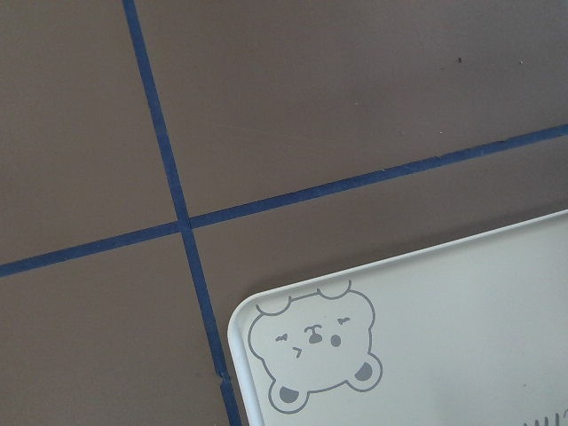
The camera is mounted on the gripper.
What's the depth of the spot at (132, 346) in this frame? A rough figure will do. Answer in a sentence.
The range from the camera to the spot at (132, 346) is 14 inches.
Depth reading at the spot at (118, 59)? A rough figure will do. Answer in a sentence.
The z-distance from the camera to the spot at (118, 59) is 14 inches.
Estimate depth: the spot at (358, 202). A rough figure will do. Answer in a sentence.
The spot at (358, 202) is at a depth of 15 inches.
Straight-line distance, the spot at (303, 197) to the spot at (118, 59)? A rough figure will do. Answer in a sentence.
From the spot at (303, 197) to the spot at (118, 59) it is 8 inches.
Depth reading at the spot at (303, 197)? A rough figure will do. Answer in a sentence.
From the lens, the spot at (303, 197) is about 14 inches away.
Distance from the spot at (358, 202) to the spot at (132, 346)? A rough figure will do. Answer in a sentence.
The distance separating the spot at (132, 346) and the spot at (358, 202) is roughly 9 inches.
